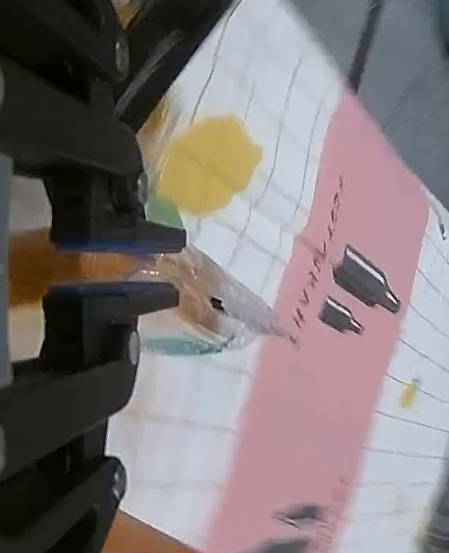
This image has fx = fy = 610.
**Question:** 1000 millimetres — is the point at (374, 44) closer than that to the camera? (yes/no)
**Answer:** no

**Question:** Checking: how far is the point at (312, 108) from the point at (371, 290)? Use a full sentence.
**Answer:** From the point at (312, 108) to the point at (371, 290) it is 236 millimetres.

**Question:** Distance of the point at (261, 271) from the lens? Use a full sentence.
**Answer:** Seen from the camera, the point at (261, 271) lies at a depth of 483 millimetres.

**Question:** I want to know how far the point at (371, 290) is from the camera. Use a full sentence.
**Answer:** Looking through the camera, the point at (371, 290) is about 655 millimetres away.

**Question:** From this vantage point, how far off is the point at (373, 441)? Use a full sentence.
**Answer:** Seen from the camera, the point at (373, 441) lies at a depth of 732 millimetres.

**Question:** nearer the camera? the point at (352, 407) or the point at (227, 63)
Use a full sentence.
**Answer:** In the depth comparison of the point at (352, 407) and the point at (227, 63), the closer one is the point at (227, 63).

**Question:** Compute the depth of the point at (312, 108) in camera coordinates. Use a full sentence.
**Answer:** Relative to the camera, the point at (312, 108) sits at a depth of 500 millimetres.

